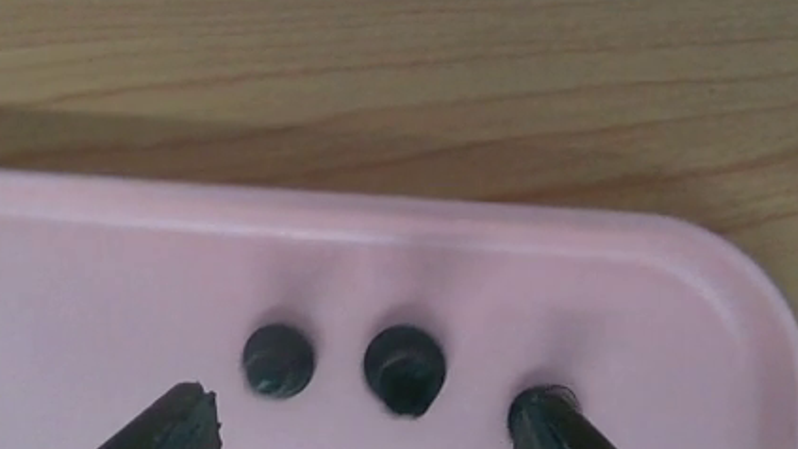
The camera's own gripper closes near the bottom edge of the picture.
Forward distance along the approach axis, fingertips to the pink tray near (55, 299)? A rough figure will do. That'd be 6 cm.
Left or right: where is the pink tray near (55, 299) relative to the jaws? Confirmed: left.
